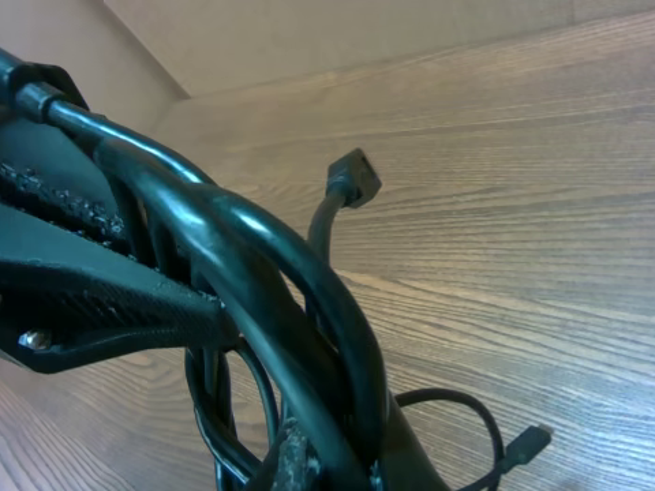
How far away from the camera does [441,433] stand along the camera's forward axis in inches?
13.60

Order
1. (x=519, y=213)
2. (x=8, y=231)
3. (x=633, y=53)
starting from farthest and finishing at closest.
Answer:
(x=633, y=53) > (x=519, y=213) > (x=8, y=231)

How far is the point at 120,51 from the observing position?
949mm

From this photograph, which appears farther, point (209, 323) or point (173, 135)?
point (173, 135)

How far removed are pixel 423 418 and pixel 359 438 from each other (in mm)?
319

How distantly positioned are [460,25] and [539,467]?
1.787 ft

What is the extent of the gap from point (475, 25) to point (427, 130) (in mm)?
171

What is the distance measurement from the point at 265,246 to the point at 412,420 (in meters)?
0.331

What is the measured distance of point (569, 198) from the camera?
39.5 centimetres

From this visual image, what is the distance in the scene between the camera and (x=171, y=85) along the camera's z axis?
104.5 centimetres

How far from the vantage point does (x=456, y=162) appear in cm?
49.5

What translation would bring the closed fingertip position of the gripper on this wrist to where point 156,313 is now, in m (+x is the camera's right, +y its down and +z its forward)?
(-0.049, -0.018, 0.017)

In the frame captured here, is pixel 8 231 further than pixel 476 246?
No

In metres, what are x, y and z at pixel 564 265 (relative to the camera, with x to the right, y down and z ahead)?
(0.203, 0.017, 0.364)

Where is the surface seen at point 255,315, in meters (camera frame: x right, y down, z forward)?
(-0.011, 0.011, 0.072)

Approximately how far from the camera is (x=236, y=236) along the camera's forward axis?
0.077 m

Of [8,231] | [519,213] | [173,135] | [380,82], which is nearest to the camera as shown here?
[8,231]

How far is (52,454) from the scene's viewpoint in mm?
588

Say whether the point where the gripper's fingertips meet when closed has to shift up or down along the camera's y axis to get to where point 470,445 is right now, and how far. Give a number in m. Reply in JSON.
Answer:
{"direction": "down", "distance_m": 0.118}

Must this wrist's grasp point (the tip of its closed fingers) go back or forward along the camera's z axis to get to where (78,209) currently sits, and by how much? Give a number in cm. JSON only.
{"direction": "forward", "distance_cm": 1.9}

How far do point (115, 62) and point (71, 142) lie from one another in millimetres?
972

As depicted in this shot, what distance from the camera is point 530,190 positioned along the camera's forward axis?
42.3cm

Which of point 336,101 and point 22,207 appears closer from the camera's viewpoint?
point 22,207

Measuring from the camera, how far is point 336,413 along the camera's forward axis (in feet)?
0.247

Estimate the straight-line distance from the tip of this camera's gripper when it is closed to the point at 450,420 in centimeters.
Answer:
28.8

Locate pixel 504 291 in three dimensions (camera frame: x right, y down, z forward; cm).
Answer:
(15.7, 4.1, 38.1)

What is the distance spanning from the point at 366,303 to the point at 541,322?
0.561ft
